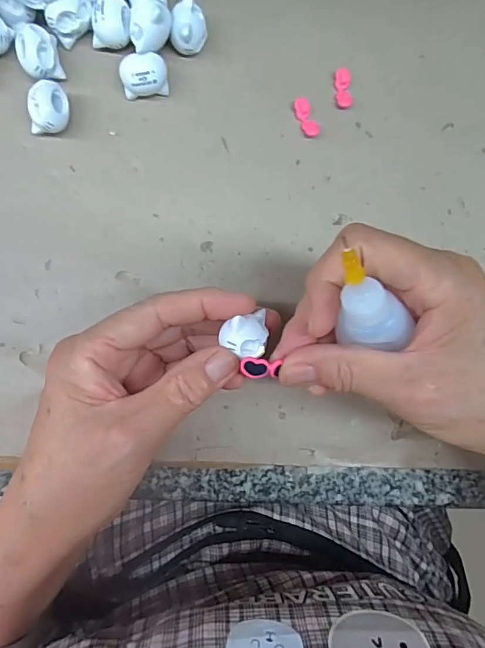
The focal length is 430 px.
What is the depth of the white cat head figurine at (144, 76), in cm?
24.6
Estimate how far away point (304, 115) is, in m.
0.26
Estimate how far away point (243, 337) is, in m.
0.19
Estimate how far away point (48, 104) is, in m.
0.23
